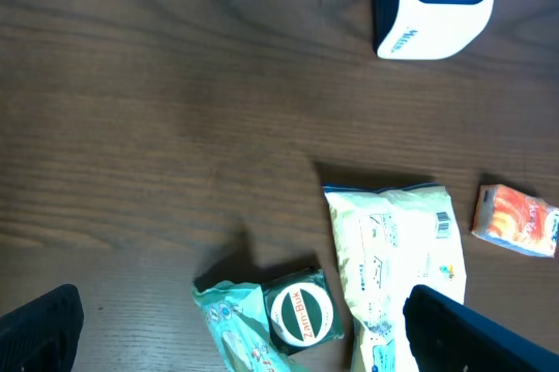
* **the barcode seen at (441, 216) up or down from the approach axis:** Down
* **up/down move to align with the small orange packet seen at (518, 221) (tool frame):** Down: 10 centimeters
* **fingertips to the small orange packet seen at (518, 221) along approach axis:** 20 centimeters
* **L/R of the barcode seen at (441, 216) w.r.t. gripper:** Right
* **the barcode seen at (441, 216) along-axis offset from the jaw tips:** 18 centimeters
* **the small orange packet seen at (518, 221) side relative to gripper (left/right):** Right
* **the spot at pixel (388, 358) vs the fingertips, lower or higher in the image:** Lower
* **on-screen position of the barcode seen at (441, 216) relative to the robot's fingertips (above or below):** Above
